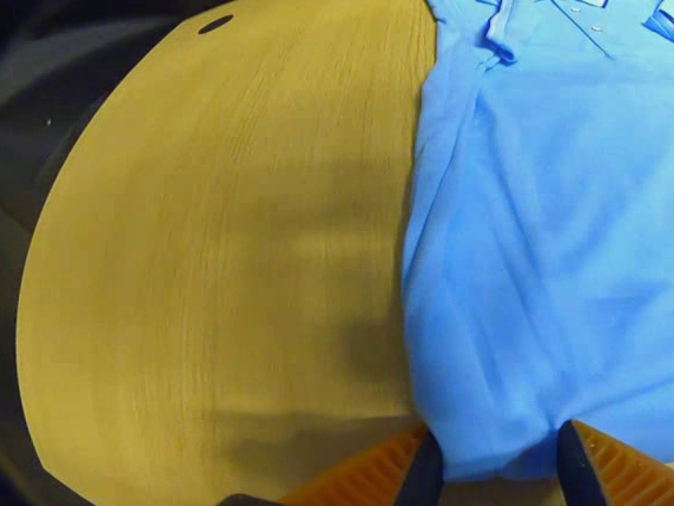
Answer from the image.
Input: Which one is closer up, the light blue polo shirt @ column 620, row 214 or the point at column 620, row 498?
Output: the point at column 620, row 498
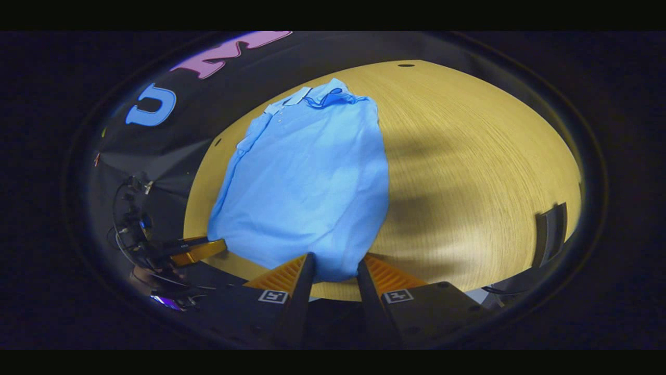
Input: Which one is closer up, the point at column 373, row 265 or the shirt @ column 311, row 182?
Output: the point at column 373, row 265
